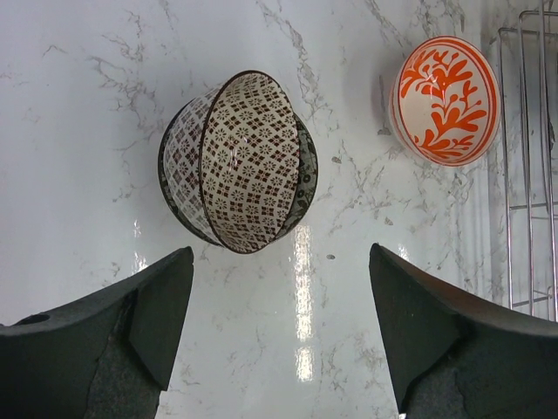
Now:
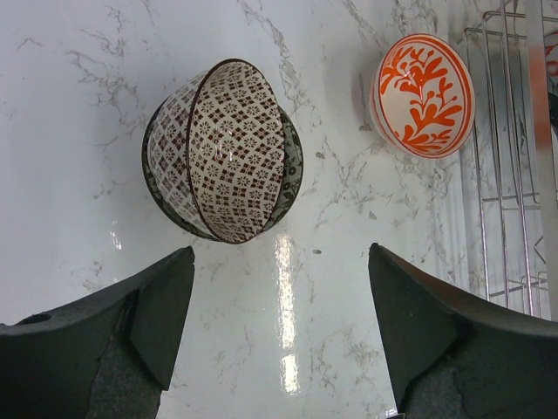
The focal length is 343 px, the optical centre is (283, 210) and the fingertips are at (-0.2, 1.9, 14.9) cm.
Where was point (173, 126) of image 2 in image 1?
[187, 141]
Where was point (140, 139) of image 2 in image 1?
[157, 145]
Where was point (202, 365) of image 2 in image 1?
[214, 364]
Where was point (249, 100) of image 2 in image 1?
[265, 108]
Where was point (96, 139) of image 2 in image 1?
[115, 143]
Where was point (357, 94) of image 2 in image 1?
[376, 97]
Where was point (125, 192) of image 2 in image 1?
[143, 196]
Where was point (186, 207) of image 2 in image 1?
[198, 219]
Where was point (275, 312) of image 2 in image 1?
[287, 316]
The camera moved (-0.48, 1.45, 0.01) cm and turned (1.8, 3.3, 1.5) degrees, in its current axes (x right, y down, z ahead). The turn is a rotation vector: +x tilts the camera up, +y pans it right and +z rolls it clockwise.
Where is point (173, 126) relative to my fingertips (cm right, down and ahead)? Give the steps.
Same point in image 1: (187, 141)
Lens distortion: small
With the camera's turn undone = (187, 141) rotated by (-1.8, -3.3, -1.5) degrees = (164, 154)
Disparity in y = 154 - 126 = 28 px
Pixels from centre = 154 - 210 = -56 px
Depth = (focal length × move down - pixels from centre × move ahead) / disparity = (343 × 1.45 - (-56) × 0.01) / 28 = (497.35 - (-0.56)) / 28 = 497.91 / 28 = 17.8 cm
Right of the camera = (x - centre x) × depth / focal length = (173 - 283) × 17.8 / 343 = -5.7 cm
Down from the camera = (y - centre y) × depth / focal length = (126 - 210) × 17.8 / 343 = -4.4 cm
Offset = (right, down, depth) - fingertips = (-5.7, -4.4, 17.8) - (-0.2, 1.9, 14.9) = (-5.5, -6.3, 2.9) cm
Would closing now pinch that exact spot? no
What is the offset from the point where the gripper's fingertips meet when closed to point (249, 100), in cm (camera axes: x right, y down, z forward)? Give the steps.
Same point in image 1: (265, 108)
Lens distortion: small
With the camera's turn undone = (265, 108) rotated by (-1.8, -3.3, -1.5) degrees = (243, 120)
Disparity in y = 120 - 100 = 20 px
Pixels from centre = 120 - 210 = -90 px
Depth = (focal length × move down - pixels from centre × move ahead) / disparity = (343 × 1.45 - (-90) × 0.01) / 20 = (497.35 - (-0.9)) / 20 = 498.25 / 20 = 24.9 cm
Right of the camera = (x - centre x) × depth / focal length = (249 - 283) × 24.9 / 343 = -2.5 cm
Down from the camera = (y - centre y) × depth / focal length = (100 - 210) × 24.9 / 343 = -8.0 cm
Offset = (right, down, depth) - fingertips = (-2.5, -8.0, 24.9) - (-0.2, 1.9, 14.9) = (-2.3, -9.9, 10.0) cm
Would closing now pinch that exact spot? no
